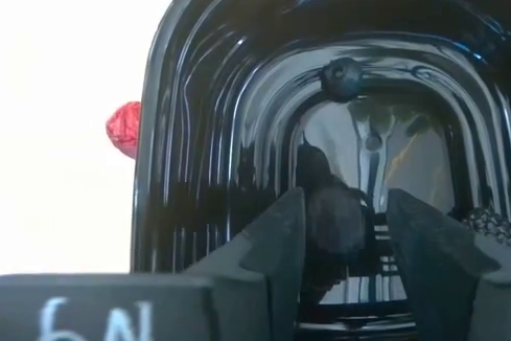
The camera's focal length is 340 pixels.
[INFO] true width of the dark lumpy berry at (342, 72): 1.6 cm
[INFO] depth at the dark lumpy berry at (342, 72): 13.6 cm
